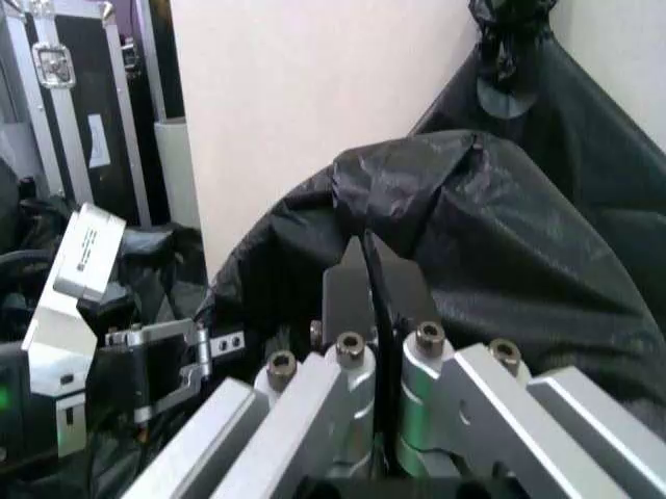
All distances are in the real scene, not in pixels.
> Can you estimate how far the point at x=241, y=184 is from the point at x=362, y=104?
about 0.271 m
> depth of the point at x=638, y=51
about 0.284 m
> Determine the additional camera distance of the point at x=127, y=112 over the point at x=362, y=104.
about 0.561 m
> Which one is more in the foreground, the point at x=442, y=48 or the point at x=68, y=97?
the point at x=442, y=48
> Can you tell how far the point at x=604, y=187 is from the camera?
about 0.302 m
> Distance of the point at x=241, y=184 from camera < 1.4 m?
yes
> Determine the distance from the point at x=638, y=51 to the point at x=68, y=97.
about 1.176 m
